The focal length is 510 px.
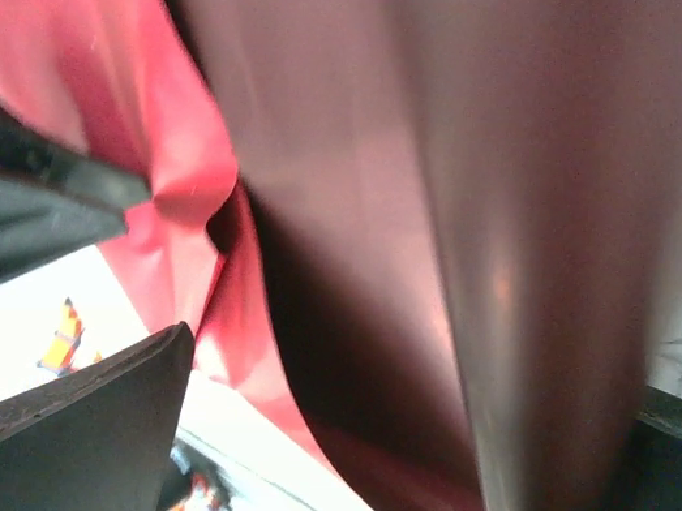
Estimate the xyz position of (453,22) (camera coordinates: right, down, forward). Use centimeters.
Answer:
(2.7, -5.5, 12.2)

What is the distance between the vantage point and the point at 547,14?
0.105m

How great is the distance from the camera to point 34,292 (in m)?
0.830

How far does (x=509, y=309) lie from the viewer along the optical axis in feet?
0.468

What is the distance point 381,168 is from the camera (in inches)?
6.35

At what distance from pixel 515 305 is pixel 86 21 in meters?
0.263

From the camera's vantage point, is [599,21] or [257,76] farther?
[257,76]

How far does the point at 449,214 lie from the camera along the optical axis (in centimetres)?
14.8

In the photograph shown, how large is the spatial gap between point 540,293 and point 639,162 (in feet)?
0.140

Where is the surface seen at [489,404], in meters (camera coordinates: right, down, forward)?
(0.047, 0.047, 0.159)

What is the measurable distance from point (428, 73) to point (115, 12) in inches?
7.02

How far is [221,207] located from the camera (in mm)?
241

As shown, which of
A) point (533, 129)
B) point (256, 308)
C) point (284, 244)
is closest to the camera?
point (533, 129)

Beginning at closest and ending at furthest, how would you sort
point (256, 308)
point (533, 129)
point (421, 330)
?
point (533, 129)
point (421, 330)
point (256, 308)

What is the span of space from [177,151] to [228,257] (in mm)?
58

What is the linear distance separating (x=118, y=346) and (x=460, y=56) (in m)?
0.654

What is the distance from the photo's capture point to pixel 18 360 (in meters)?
0.810

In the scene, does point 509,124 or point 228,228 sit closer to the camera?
point 509,124

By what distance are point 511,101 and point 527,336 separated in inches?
2.42

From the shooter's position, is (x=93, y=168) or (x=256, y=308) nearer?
(x=256, y=308)

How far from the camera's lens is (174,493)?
60.1 centimetres

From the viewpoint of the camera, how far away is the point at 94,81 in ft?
0.996

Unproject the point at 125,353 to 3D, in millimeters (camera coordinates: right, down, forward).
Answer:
(-49, 23, 118)
